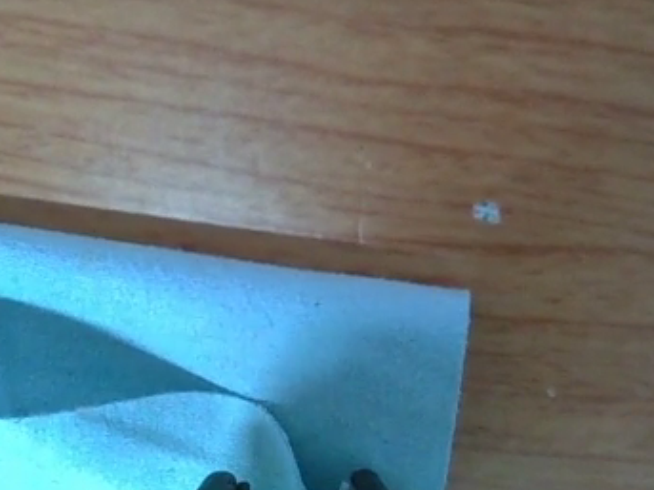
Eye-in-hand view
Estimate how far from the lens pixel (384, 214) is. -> It's about 0.085 m away.
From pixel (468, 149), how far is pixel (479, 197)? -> 0.005 m
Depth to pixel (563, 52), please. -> The camera is 0.075 m from pixel (563, 52).
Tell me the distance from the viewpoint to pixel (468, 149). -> About 0.081 m.
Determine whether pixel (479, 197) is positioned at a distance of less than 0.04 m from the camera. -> No.
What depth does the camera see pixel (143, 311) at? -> Looks like 0.093 m.
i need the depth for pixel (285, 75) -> Its depth is about 0.081 m.
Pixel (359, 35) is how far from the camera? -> About 0.078 m from the camera.
